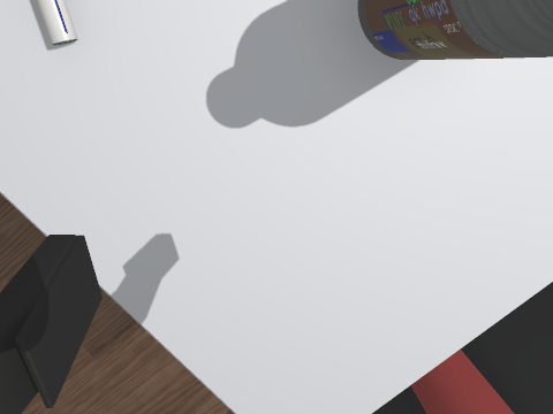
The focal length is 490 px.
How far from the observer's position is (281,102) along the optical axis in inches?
11.79

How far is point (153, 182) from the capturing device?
0.30m

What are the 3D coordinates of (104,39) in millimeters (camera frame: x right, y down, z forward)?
(-99, -96, 279)

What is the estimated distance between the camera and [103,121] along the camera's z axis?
0.29 m

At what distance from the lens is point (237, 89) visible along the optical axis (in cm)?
29.4

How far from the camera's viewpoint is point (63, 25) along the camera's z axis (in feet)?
0.86

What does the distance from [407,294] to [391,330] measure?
0.03 m

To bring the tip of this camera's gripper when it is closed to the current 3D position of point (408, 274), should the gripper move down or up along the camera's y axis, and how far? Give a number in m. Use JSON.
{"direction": "down", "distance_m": 0.035}

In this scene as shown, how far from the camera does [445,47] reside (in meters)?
0.21

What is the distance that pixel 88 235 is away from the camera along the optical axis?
31.0 centimetres

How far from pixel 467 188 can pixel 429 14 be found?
160mm

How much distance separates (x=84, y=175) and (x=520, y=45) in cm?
24.4

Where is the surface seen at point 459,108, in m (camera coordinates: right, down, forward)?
(0.117, -0.063, 0.312)

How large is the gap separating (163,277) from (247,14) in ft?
0.57

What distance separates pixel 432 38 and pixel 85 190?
21.6 centimetres

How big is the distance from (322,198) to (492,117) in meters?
0.12

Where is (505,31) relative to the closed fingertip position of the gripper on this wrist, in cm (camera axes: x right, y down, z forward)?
(6.3, -7.1, 5.3)

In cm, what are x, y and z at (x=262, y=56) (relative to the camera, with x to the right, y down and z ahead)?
(-0.9, -9.0, 29.1)

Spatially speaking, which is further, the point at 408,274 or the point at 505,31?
the point at 408,274

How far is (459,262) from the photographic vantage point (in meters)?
0.34

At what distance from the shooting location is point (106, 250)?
314mm
